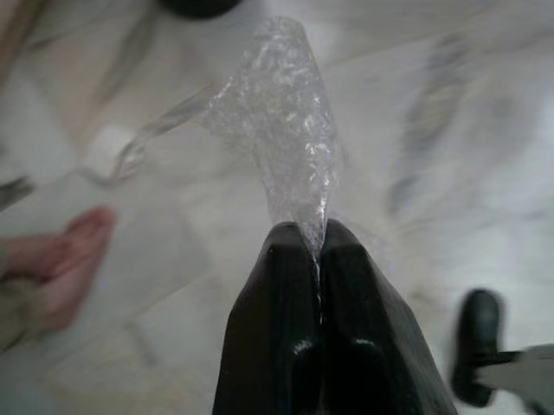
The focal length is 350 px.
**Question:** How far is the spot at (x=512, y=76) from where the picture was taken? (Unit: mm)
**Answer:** 771mm

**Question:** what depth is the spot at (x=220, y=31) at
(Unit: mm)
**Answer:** 791mm

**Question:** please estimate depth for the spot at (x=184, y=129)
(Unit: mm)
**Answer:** 742mm

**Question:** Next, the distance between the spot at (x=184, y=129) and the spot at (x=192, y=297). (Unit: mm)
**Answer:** 347mm

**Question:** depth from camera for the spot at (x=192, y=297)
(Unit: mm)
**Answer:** 653mm

